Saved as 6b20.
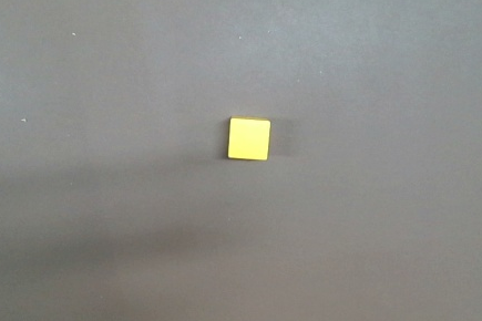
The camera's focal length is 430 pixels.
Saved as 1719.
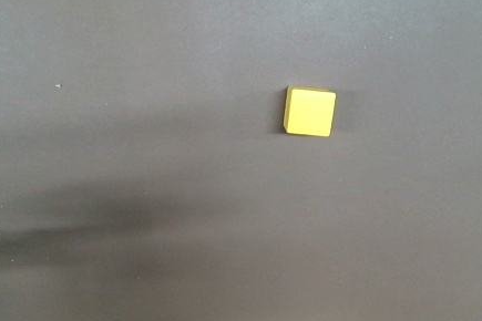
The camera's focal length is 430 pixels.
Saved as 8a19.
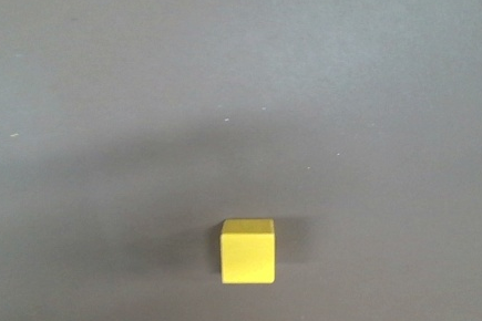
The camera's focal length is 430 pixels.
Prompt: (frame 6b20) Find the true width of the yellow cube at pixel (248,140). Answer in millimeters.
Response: 51 mm

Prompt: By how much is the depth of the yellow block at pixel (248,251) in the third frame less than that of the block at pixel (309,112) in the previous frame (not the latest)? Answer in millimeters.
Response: 76 mm

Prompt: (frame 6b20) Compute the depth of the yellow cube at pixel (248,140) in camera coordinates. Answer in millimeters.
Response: 536 mm

